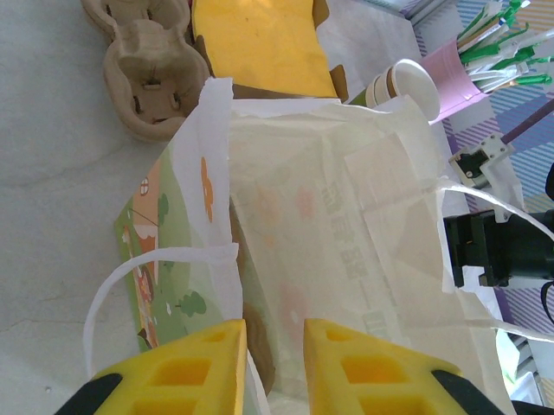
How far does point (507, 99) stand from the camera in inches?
26.35

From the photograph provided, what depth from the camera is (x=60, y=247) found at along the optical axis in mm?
306

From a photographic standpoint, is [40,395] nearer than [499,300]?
Yes

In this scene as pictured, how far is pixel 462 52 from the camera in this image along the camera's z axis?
18.85 inches

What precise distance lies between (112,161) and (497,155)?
1.196 feet

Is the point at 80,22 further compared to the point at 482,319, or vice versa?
the point at 80,22

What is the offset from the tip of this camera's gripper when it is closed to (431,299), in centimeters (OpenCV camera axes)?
(9.3, 1.8, 10.5)

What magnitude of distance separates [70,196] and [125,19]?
8.09 inches

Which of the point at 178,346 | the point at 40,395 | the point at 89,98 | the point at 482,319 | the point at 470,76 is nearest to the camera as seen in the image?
the point at 178,346

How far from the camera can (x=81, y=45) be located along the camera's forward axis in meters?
0.362

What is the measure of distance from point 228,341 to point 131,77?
35.0 cm

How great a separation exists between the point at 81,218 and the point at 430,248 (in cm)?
30.0

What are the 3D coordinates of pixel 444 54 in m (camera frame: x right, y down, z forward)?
(0.254, -0.227, 0.496)

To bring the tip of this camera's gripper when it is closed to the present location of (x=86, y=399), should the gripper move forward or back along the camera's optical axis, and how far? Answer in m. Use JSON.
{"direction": "back", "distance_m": 0.037}

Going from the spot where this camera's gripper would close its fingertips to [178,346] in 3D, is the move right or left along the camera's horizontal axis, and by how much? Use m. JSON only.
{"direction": "left", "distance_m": 0.021}

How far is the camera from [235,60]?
41.8 cm

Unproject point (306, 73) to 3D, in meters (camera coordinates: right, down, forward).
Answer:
(0.049, -0.191, 0.479)

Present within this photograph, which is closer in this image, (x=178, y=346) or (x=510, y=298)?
(x=178, y=346)

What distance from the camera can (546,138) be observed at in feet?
2.050

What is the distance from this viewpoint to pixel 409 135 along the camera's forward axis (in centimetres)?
19.9

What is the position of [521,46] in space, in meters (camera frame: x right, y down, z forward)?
(0.366, -0.239, 0.494)

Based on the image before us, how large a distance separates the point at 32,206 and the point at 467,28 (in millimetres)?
578

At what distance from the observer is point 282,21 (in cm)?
48.2

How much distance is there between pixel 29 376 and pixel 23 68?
28.2cm

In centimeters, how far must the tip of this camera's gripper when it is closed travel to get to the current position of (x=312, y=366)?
1.9

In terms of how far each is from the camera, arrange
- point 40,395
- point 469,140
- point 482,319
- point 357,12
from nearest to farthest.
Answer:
1. point 482,319
2. point 40,395
3. point 357,12
4. point 469,140

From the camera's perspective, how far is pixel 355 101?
1.511 feet
